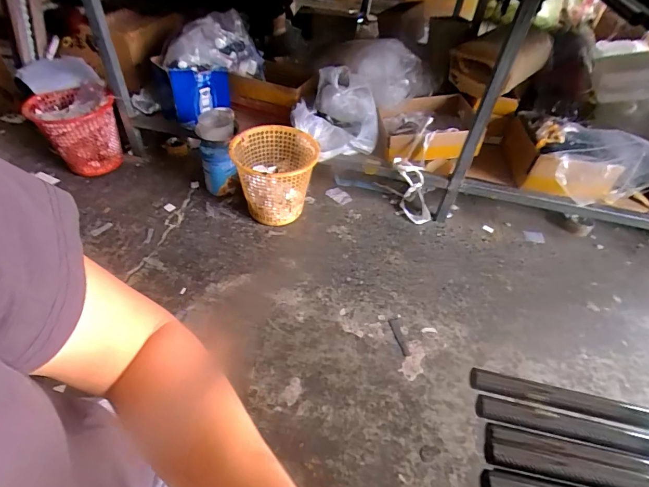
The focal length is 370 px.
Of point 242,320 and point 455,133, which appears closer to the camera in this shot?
point 242,320

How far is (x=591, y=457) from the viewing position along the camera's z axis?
1.199 ft

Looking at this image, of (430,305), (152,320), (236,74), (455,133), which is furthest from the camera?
(236,74)

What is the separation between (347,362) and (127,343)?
2.507 feet

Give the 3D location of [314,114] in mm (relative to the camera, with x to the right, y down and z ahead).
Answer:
(-34, -451, 1274)

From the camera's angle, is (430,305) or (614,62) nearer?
(430,305)

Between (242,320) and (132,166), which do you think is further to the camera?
(132,166)

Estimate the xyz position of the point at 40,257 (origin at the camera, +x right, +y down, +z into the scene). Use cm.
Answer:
(-16.5, 0.8, 21.1)

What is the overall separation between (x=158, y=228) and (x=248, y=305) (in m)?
0.436

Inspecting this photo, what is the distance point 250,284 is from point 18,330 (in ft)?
2.968

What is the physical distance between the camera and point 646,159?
1050 millimetres

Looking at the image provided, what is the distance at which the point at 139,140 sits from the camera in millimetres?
1418

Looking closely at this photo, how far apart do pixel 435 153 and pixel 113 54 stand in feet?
3.743

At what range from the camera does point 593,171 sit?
118.0cm

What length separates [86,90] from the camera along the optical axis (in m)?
1.247

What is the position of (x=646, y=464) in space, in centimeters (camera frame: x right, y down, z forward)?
(30.7, 21.0, 36.6)

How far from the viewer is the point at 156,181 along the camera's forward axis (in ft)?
4.555

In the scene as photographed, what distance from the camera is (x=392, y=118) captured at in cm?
141.1

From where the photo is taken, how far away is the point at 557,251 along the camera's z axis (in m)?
1.300

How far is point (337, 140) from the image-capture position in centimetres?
132.1

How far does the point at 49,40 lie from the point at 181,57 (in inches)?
19.70

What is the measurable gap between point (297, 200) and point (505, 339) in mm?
755

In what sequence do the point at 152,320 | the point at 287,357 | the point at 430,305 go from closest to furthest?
1. the point at 152,320
2. the point at 287,357
3. the point at 430,305
